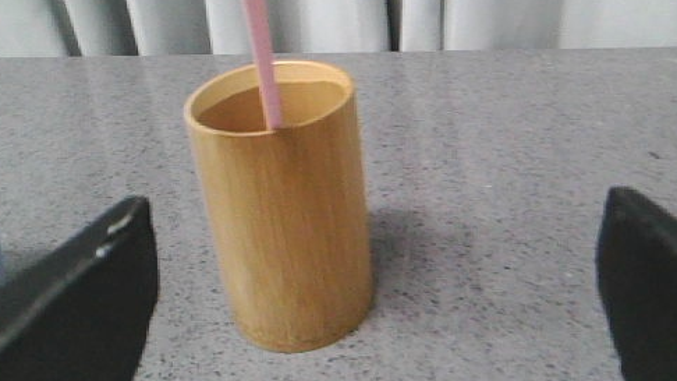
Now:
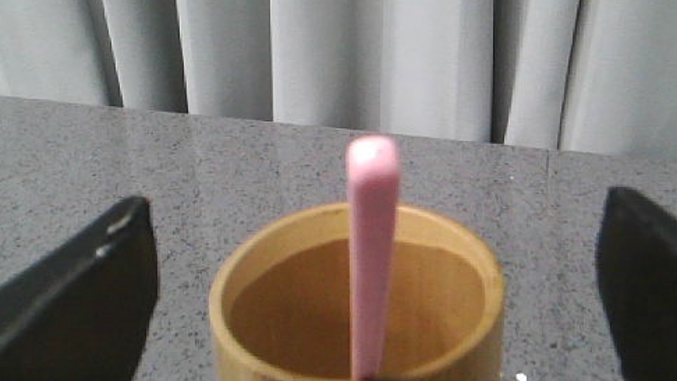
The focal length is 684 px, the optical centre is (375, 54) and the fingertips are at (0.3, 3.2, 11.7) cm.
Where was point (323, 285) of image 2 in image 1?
[254, 109]
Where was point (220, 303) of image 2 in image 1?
[190, 111]
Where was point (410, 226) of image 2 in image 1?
[303, 73]
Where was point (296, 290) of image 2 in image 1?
[239, 112]
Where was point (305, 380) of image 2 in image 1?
[242, 133]
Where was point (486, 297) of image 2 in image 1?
[345, 93]
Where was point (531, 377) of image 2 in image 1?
[409, 186]
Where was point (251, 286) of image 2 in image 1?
[210, 109]
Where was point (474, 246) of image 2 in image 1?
[339, 74]
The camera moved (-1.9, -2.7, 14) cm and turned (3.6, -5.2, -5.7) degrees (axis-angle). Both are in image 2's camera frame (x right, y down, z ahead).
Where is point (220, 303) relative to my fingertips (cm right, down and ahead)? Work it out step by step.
Same point in image 1: (190, 111)
Lens distortion: small
With the camera's turn undone = (190, 111) rotated by (-3.6, 5.2, 5.7) degrees = (247, 137)
Disparity in y = 137 - 303 = -166 px
Pixels from centre = 137 - 54 = 83 px
Depth = (focal length * move down - pixels from centre * move ahead) / disparity = (684 * (-2.7) - 83 * 14) / (-166) = (-1846.8 - 1162) / (-166) = -3008.8 / (-166) = 18.1 cm
Right of the camera = (x - centre x) * depth / focal length = (220 - 375) * 18.1 / 684 = -4.1 cm
Down from the camera = (y - centre y) * depth / focal length = (303 - 54) * 18.1 / 684 = 6.6 cm
From the fingertips = (right, down, depth) - fingertips = (-4.1, 6.6, 18.1) - (0.3, 3.2, 11.7) = (-4.4, 3.4, 6.4) cm
Between the fingers? no
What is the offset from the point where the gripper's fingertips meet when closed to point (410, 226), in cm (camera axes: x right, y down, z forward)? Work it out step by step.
Same point in image 1: (303, 73)
Lens distortion: small
With the camera's turn undone = (303, 73) rotated by (-3.6, 5.2, 5.7) degrees = (361, 112)
Disparity in y = 112 - 226 = -114 px
Pixels from centre = 112 - 54 = 58 px
Depth = (focal length * move down - pixels from centre * move ahead) / disparity = (684 * (-2.7) - 58 * 14) / (-114) = (-1846.8 - 812) / (-114) = -2658.8 / (-114) = 23.3 cm
Right of the camera = (x - centre x) * depth / focal length = (410 - 375) * 23.3 / 684 = 1.2 cm
Down from the camera = (y - centre y) * depth / focal length = (226 - 54) * 23.3 / 684 = 5.9 cm
From the fingertips = (right, down, depth) - fingertips = (1.2, 5.9, 23.3) - (0.3, 3.2, 11.7) = (0.9, 2.7, 11.6) cm
Between the fingers? no
